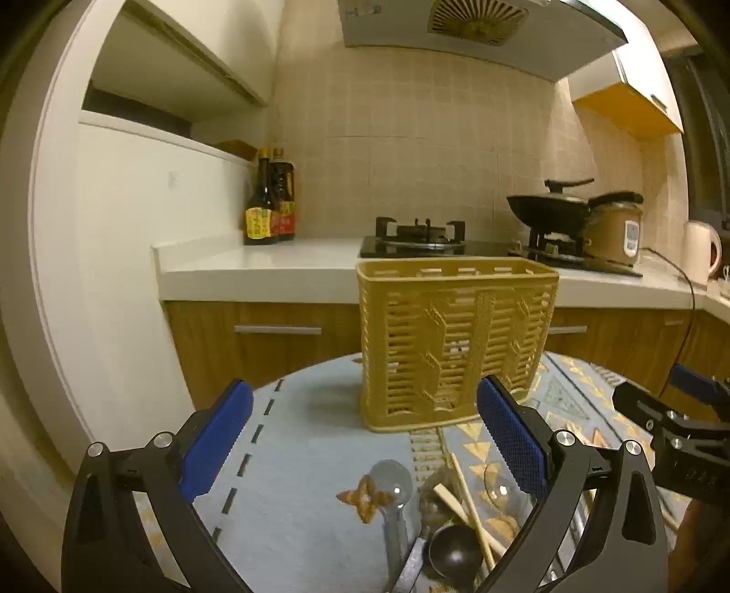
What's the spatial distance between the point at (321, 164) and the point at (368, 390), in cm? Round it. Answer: 84
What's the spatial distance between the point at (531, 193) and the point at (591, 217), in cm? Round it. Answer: 39
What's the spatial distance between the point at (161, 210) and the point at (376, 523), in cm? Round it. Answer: 53
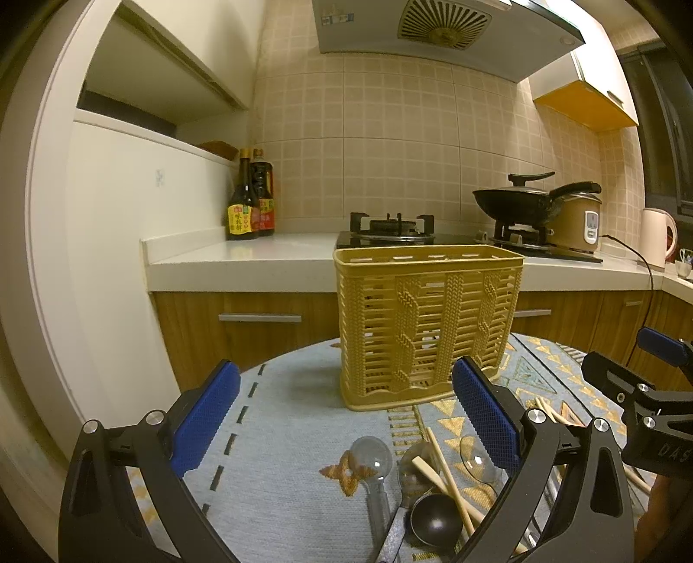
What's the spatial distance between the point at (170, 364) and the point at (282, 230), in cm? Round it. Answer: 63
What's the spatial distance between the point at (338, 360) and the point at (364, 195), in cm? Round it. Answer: 72
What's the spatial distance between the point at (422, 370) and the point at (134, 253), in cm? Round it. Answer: 47
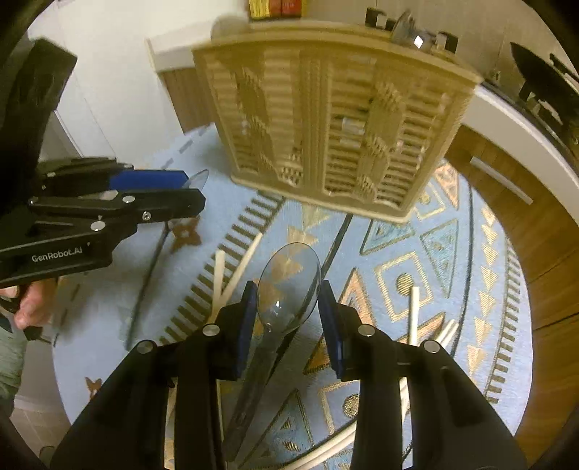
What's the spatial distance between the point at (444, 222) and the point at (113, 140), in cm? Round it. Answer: 58
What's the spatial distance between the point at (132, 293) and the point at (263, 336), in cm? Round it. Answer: 13
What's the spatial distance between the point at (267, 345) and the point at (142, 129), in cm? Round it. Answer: 52
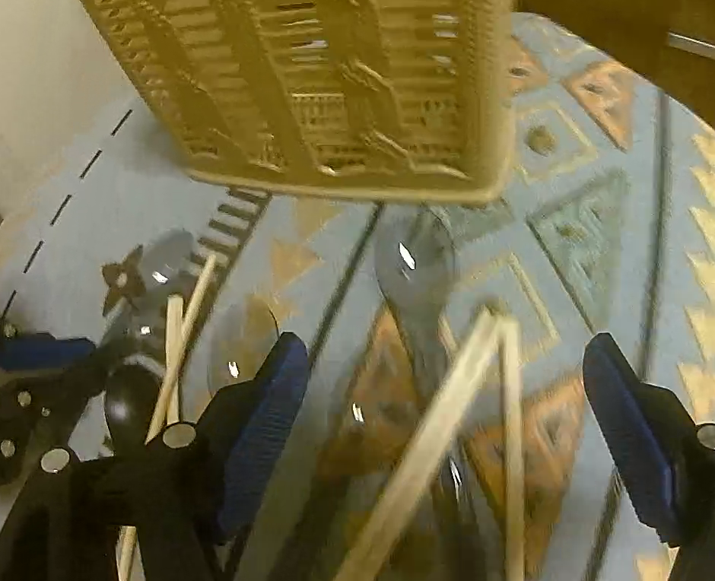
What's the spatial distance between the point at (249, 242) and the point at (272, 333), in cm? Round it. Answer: 5
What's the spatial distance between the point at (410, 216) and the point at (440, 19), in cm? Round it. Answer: 10
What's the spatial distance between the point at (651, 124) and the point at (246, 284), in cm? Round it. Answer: 23
